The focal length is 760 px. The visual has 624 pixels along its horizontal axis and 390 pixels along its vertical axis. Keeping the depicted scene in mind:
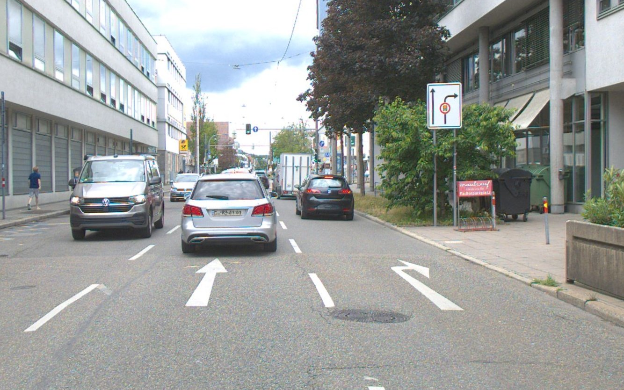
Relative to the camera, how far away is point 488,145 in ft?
67.6

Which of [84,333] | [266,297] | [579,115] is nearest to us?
[84,333]

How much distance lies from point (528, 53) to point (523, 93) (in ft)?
4.70

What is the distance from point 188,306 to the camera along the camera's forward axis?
855 cm

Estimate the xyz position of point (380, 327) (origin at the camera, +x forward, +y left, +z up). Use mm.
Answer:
(7573, -672, -1250)

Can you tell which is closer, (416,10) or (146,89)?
(416,10)

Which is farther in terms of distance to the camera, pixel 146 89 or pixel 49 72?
pixel 146 89

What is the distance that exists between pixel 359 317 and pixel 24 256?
8893 millimetres

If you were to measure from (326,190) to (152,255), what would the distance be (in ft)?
35.1

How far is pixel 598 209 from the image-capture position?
1335 cm

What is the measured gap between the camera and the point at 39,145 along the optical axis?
34.6 metres

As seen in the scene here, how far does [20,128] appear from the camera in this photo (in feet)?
105

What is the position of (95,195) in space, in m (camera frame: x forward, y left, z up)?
(17.77, 5.16, -0.02)

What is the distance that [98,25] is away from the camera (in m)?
44.5

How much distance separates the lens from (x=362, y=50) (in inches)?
1166

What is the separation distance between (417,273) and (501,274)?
1273mm

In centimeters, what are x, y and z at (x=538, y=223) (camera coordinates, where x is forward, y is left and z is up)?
(2110, -617, -74)

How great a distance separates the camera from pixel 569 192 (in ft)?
82.0

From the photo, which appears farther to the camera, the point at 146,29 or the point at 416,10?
the point at 146,29

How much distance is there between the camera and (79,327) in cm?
738

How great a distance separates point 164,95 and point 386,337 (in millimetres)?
73934

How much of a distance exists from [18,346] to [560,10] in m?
21.4

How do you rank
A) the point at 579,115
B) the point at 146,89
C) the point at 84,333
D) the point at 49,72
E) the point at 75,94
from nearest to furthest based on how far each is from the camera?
the point at 84,333 < the point at 579,115 < the point at 49,72 < the point at 75,94 < the point at 146,89
